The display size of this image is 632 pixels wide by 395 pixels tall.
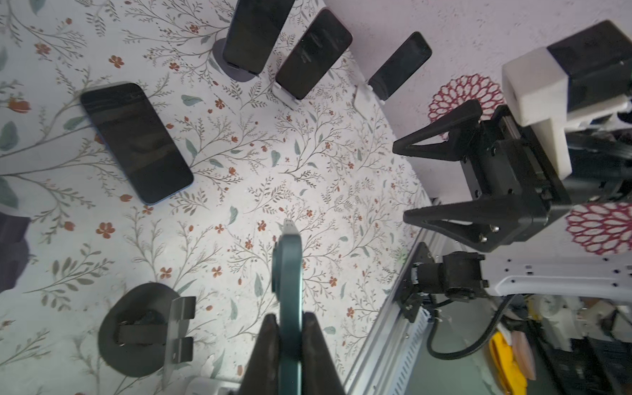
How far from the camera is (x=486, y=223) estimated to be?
20.0 cm

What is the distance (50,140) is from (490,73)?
0.843m

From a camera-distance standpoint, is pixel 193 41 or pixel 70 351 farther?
pixel 193 41

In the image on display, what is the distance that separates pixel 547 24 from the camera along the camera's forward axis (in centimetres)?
54.4

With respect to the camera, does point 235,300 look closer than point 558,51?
No

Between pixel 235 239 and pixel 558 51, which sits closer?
pixel 558 51

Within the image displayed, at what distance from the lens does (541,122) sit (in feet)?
0.562

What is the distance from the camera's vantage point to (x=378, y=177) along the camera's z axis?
2.062 feet

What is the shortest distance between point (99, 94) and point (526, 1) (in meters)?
0.801

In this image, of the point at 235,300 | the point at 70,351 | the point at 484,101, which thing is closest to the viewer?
the point at 70,351

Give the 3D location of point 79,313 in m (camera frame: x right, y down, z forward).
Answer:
(-0.237, 0.109, 0.219)

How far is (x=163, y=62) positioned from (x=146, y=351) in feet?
1.186

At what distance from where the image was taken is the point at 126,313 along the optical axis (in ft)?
0.796

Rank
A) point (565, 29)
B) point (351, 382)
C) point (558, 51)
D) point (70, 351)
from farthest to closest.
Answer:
point (565, 29) → point (351, 382) → point (70, 351) → point (558, 51)

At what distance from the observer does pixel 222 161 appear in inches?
14.06

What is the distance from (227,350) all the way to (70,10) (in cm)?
45.7

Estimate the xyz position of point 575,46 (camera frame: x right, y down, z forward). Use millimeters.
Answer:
(139, -77, 143)

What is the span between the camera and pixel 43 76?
0.238m

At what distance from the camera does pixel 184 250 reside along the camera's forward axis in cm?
29.3

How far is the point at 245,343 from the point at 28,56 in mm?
412

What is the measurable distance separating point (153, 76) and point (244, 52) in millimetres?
139

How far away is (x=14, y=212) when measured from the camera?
0.203 metres

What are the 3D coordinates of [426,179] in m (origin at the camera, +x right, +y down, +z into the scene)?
(0.355, -0.056, 0.822)
